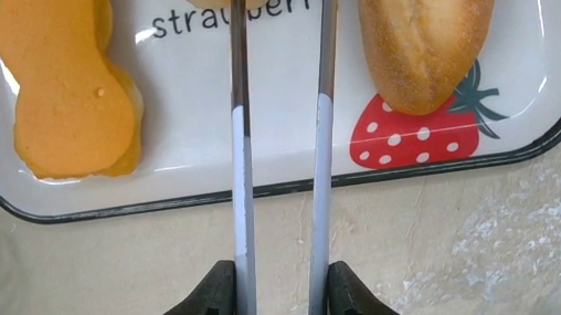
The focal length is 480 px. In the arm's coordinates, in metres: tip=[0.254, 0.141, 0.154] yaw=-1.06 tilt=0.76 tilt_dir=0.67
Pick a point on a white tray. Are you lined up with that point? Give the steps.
White tray: at (535, 62)
Going straight down, the gripper lands at: (321, 213)
Error right in the picture: about 0.116 m
Error up in the picture: about 0.085 m
Picture right, in the arm's axes = (cos(yaw), sin(yaw)) = (cos(-1.06), sin(-1.06)) = (0.489, -0.872)
Picture up, in the arm's axes = (-sin(yaw), cos(yaw)) = (0.872, 0.489)
Move = error right * picture right + error up * picture up = 0.116 * (0.489, -0.872) + 0.085 * (0.872, 0.489) = (0.131, -0.060) m
New position = tip + move = (0.254, 0.141) + (0.131, -0.060) = (0.385, 0.081) m
Distance to move = sqrt(0.131^2 + (-0.060)^2) = 0.144 m
Lined up (within 0.02 m)? 0.144 >= 0.02, so no
